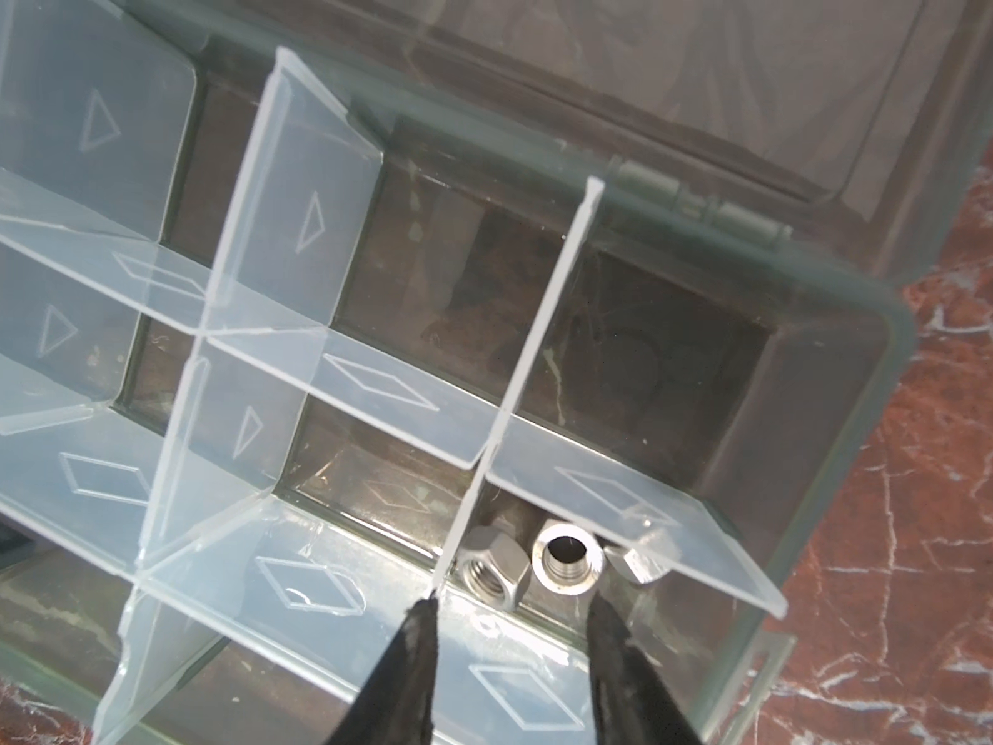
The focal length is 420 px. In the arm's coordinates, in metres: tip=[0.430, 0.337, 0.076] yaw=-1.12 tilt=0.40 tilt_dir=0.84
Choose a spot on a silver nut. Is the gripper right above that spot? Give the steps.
Silver nut: pixel (491, 558)
Going straight down, the gripper lands at: (529, 509)
Gap right in the picture ≈ -0.011 m
Gap up in the picture ≈ -0.011 m
Picture right, in the arm's axes = (cos(yaw), sin(yaw)) = (cos(-1.12), sin(-1.12)) = (0.436, -0.900)
Picture up, in the arm's axes = (-sin(yaw), cos(yaw)) = (0.900, 0.436)
Move = gap right · picture right + gap up · picture up = -0.011 · (0.436, -0.900) + (-0.011) · (0.900, 0.436) = (-0.015, 0.005) m
Goal = tip + move = (0.430, 0.337) + (-0.015, 0.005) = (0.415, 0.342) m
Length of the move = √((-0.015)² + 0.005²) = 0.016 m
Lined up (within 0.02 m)? 0.016 < 0.02, so yes
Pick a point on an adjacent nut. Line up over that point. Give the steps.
Adjacent nut: pixel (566, 551)
Going straight down, the gripper lands at: (529, 509)
Gap right in the picture ≈ 0.014 m
Gap up in the picture ≈ -0.011 m
Picture right, in the arm's axes = (cos(yaw), sin(yaw)) = (cos(-1.12), sin(-1.12)) = (0.436, -0.900)
Picture up, in the arm's axes = (-sin(yaw), cos(yaw)) = (0.900, 0.436)
Move = gap right · picture right + gap up · picture up = 0.014 · (0.436, -0.900) + (-0.011) · (0.900, 0.436) = (-0.004, -0.017) m
Goal = tip + move = (0.430, 0.337) + (-0.004, -0.017) = (0.426, 0.320) m
Length of the move = √((-0.004)² + (-0.017)²) = 0.017 m
Lined up before moving (within 0.02 m)? 0.017 < 0.02, so yes
